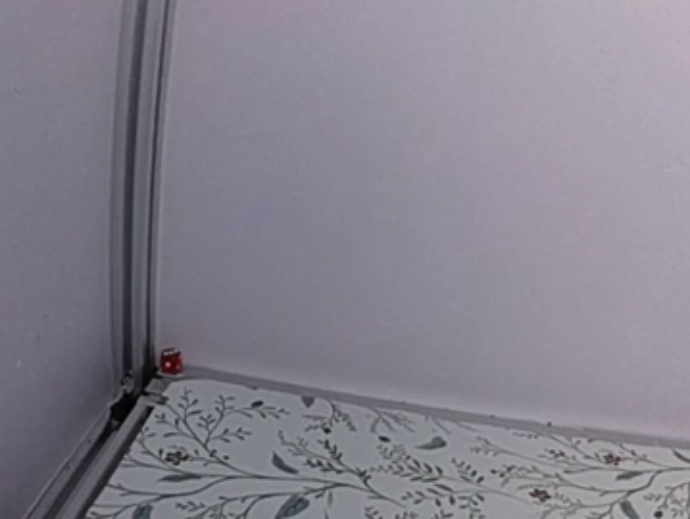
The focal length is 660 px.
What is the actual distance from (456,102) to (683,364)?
30.4cm

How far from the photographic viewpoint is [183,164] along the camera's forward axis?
20.32 inches

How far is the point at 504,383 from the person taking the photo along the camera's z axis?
21.52 inches

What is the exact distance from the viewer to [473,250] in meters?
0.515

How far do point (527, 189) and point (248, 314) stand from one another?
0.252 m

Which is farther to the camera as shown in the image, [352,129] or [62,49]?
[352,129]

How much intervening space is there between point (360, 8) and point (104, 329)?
12.81 inches

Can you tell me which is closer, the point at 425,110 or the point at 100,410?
the point at 425,110

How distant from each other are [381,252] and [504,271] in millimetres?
100

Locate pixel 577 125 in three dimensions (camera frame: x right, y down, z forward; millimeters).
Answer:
(177, -105, 475)

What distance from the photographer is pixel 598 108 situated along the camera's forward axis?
1.540 ft

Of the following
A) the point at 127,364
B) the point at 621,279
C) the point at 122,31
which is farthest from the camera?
the point at 127,364

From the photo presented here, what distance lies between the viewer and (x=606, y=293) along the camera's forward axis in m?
0.512

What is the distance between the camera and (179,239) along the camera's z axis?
537mm

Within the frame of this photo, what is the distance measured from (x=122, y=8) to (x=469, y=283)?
0.348m

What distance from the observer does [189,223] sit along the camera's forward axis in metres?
0.532

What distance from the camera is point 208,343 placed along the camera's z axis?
0.564 metres

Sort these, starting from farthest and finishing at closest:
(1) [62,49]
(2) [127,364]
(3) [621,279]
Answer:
(2) [127,364] > (3) [621,279] > (1) [62,49]

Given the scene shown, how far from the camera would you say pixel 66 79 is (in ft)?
1.299

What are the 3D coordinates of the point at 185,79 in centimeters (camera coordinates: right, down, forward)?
(-12.5, -14.3, 49.5)

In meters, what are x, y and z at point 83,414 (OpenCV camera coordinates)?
(-0.211, 0.121, 0.488)

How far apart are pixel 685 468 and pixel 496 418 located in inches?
6.82

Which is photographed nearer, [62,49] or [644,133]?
[62,49]
